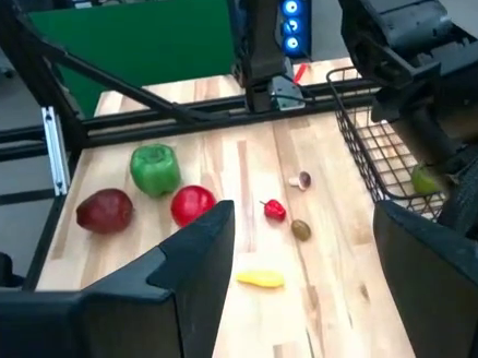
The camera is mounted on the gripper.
axial distance tip to the red tomato at (192, 200):
0.364 m.
sideways move to the red tomato at (192, 200):
Left 0.137 m.
